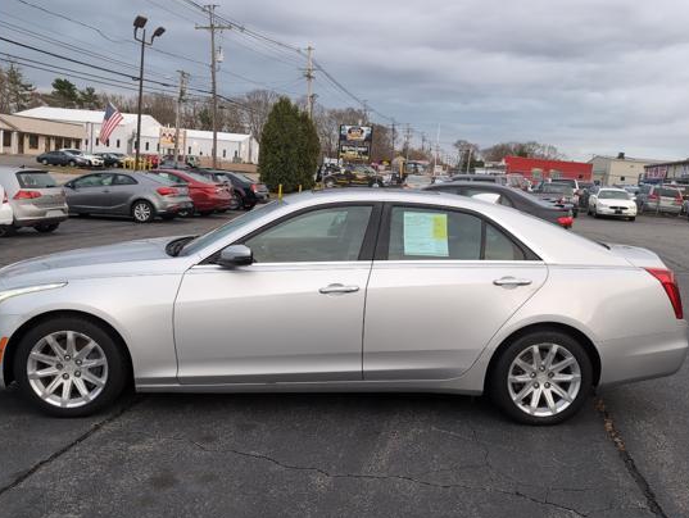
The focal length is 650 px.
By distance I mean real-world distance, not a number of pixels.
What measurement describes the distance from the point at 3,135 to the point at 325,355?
84.6 metres

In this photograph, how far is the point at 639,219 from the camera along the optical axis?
33.1 m

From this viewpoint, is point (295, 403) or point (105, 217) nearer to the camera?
point (295, 403)

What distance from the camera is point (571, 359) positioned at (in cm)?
415

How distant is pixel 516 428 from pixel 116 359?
8.48 feet

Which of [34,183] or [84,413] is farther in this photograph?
[34,183]

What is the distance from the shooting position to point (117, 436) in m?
3.88

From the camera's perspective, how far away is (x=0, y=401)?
171 inches

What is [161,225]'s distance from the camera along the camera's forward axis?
59.5 feet

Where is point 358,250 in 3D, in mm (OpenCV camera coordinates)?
(90, -53, 4167)

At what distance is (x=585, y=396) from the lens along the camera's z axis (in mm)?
4221

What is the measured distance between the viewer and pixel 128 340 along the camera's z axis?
155 inches

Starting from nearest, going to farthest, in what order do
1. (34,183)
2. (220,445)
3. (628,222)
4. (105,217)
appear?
(220,445)
(34,183)
(105,217)
(628,222)

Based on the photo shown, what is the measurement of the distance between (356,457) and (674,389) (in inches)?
117

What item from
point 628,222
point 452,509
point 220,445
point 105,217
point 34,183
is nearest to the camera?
point 452,509

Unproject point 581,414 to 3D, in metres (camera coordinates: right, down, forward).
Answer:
(1.67, 1.10, 4.57)

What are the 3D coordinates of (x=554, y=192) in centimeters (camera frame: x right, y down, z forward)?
(990, -311, 3062)

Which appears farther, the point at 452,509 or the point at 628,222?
the point at 628,222

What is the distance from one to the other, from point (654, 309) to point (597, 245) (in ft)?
1.95

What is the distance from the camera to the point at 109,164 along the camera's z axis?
65.9 m

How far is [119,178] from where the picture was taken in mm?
18805

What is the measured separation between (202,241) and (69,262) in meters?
0.89

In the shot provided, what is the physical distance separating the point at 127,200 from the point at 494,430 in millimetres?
16226
